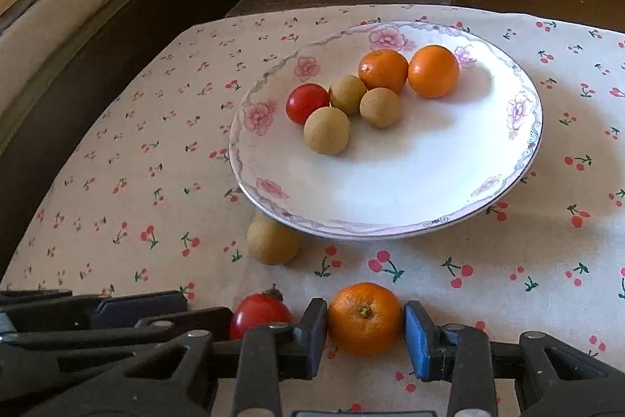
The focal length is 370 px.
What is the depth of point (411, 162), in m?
0.209
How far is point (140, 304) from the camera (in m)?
0.155
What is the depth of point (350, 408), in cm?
15.4
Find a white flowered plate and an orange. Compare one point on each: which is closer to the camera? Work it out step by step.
White flowered plate: at (454, 152), depth: about 20.7 cm
Orange: at (364, 316), depth: about 13.5 cm
Compare the depths: 13.5 < 20.7
Closer: orange
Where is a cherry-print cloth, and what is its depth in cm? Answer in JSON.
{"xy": [620, 249], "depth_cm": 16.4}
